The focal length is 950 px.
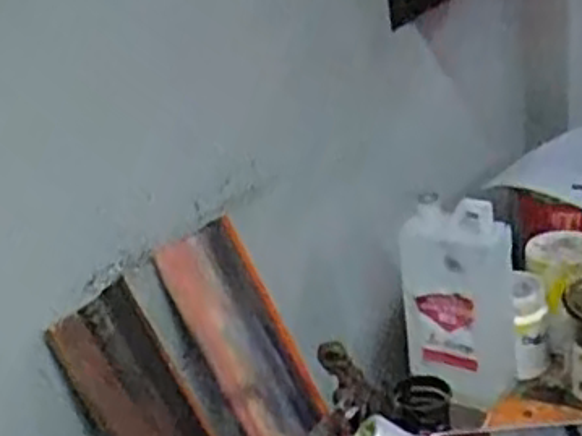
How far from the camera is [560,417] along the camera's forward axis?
89.4 centimetres

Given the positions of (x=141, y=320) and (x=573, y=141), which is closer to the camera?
(x=141, y=320)

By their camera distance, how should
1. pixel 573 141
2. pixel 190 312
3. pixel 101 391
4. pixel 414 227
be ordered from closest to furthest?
pixel 101 391 < pixel 190 312 < pixel 414 227 < pixel 573 141

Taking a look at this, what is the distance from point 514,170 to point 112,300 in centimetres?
64.6

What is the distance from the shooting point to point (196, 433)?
76.0 cm

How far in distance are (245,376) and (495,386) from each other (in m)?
0.299

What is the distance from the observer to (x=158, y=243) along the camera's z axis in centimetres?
80.9

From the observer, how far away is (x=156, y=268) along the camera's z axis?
2.633ft

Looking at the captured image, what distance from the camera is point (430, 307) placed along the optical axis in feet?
3.151

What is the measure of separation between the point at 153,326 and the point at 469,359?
1.169 ft

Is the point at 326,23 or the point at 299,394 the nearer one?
the point at 299,394

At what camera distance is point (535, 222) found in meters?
1.066

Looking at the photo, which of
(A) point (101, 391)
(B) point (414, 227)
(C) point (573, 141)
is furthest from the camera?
(C) point (573, 141)

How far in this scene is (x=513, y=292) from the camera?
3.167 ft

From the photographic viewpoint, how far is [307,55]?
4.301 feet

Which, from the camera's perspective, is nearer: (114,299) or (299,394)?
(114,299)

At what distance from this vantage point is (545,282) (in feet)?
3.275

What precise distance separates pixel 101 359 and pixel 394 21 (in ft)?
2.013

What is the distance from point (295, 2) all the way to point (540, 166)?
374 millimetres

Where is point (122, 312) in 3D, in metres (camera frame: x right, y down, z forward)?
(-0.136, 0.076, 0.759)

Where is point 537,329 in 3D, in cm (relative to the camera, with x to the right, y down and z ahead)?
(25.3, 11.5, 99.5)

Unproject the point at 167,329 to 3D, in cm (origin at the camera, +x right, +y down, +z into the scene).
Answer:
(-10.4, 9.4, 79.4)

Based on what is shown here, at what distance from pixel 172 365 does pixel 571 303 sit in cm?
36.9
